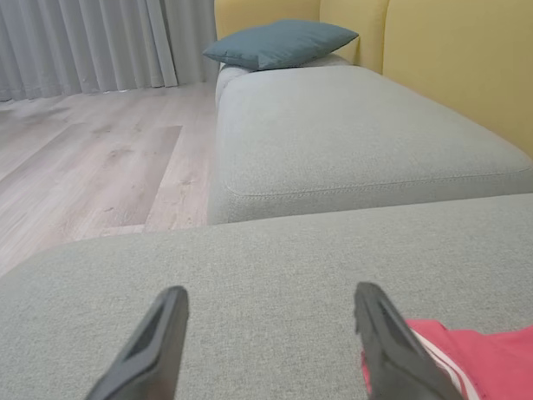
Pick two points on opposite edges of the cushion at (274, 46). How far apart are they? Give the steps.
Actual span ≈ 52.4 cm
Edge pixels: (219, 61), (344, 28)
Span in the image = √((344 - 219)² + (61 - 28)²) = 129 px
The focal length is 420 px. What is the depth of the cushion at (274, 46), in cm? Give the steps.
Distance = focal length · actual span / span in the image = 420 · 52.4 / 129 = 170.6 cm
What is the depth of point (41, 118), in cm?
281.2
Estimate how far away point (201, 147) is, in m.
1.985
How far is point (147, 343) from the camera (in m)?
0.086
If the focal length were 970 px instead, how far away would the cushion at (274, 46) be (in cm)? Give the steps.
Distance = focal length · actual span / span in the image = 970 · 52.4 / 129 = 394.0 cm
